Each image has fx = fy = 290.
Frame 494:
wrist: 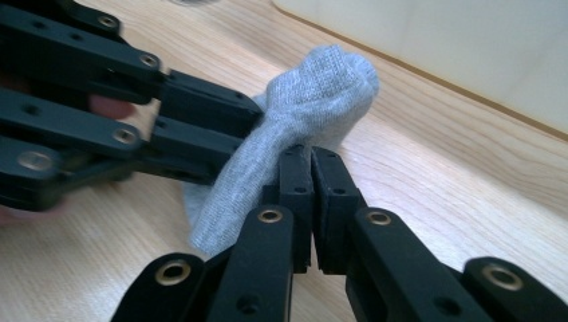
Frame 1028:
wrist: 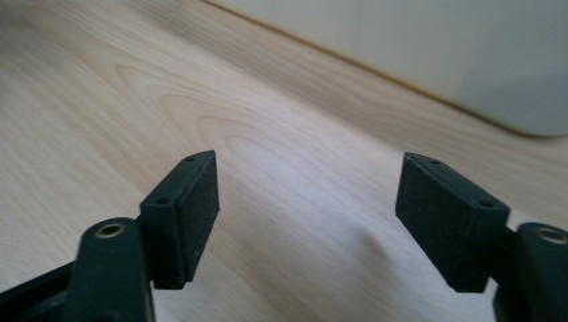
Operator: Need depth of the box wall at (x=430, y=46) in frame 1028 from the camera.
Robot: 13.4cm
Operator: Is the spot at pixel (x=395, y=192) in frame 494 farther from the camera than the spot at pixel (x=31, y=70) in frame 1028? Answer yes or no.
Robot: no
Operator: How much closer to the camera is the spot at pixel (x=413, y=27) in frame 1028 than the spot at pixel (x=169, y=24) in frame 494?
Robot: 7.9cm
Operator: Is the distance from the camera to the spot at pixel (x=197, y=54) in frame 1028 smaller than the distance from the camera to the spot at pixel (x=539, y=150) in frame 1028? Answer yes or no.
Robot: no
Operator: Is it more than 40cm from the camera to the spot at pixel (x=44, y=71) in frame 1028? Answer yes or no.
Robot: no
